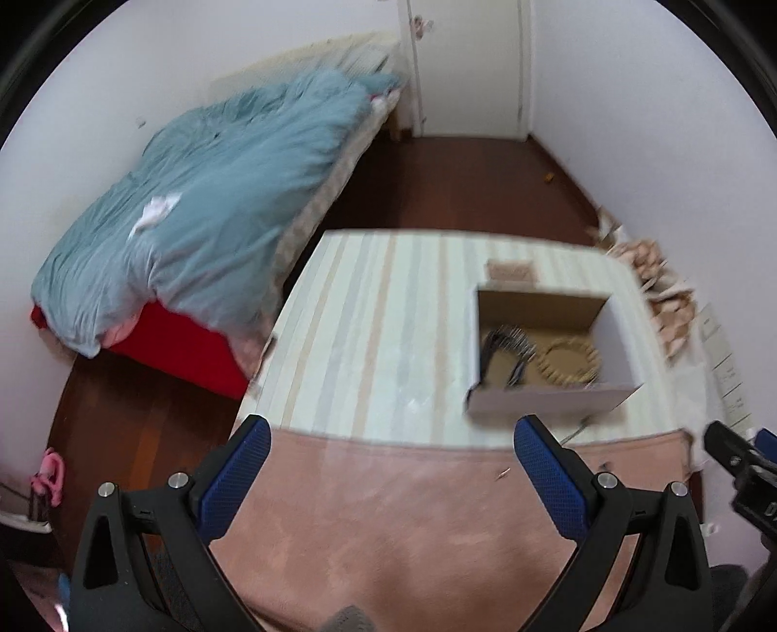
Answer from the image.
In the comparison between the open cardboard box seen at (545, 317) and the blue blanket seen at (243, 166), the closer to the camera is the open cardboard box.
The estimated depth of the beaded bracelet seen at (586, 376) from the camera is 11.8 inches.
